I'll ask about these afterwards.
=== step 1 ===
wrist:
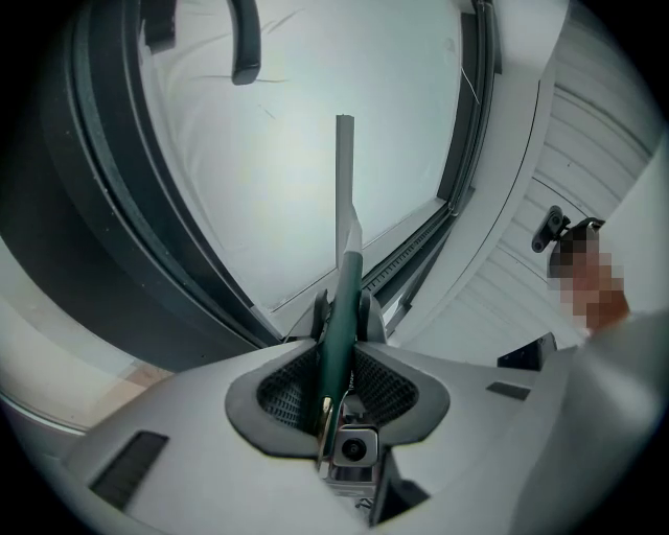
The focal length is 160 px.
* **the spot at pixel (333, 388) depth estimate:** 3 inches
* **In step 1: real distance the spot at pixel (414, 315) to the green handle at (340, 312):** 99 inches
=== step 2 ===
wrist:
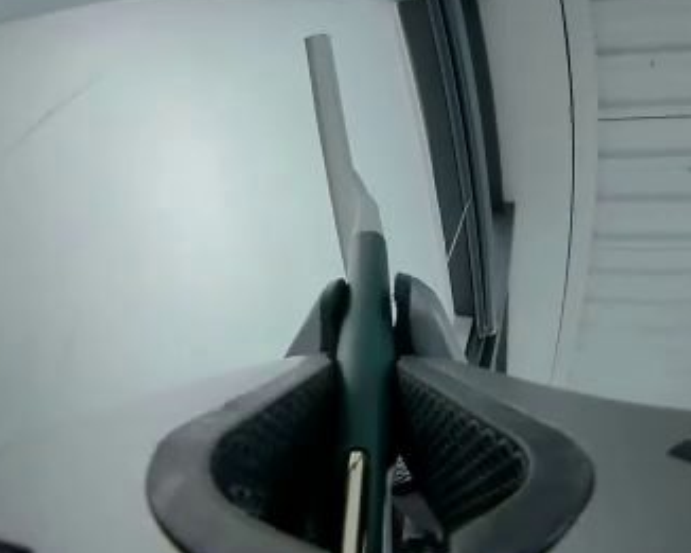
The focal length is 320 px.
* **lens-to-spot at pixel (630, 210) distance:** 48 inches
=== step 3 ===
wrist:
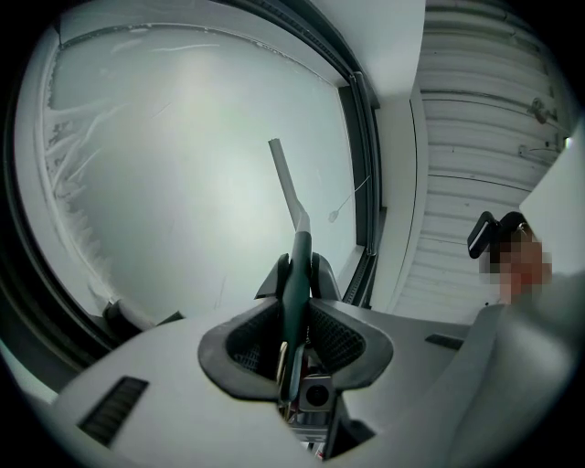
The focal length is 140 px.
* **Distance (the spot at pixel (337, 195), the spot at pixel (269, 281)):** 23 inches
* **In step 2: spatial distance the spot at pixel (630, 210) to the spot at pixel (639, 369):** 52 inches
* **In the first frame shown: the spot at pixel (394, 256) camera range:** 14 inches
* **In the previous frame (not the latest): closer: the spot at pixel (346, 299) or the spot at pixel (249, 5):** the spot at pixel (346, 299)
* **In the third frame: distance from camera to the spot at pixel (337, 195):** 24 inches
